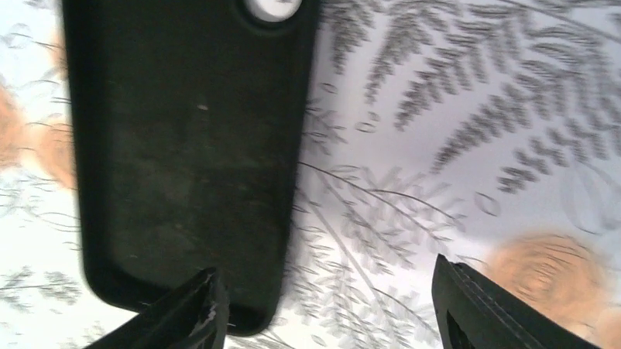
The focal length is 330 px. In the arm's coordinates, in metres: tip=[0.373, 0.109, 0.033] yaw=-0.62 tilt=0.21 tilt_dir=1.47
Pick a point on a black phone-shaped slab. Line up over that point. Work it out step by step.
Black phone-shaped slab: at (190, 72)
Spot straight below the gripper: (344, 244)
Offset right in the picture ≈ -0.049 m
Offset up in the picture ≈ 0.060 m
Picture right, in the arm's axes = (cos(yaw), sin(yaw)) = (cos(-0.62), sin(-0.62)) = (0.814, -0.581)
Picture up, in the arm's axes = (-sin(yaw), cos(yaw)) = (0.581, 0.814)
Move = offset right * picture right + offset up * picture up = -0.049 * (0.814, -0.581) + 0.060 * (0.581, 0.814) = (-0.005, 0.077) m
Goal = tip + move = (0.373, 0.109) + (-0.005, 0.077) = (0.368, 0.186) m
Length of the move = sqrt((-0.005)^2 + 0.077^2) = 0.077 m
Lined up before the move (within 0.02 m)? 0.077 >= 0.02, so no
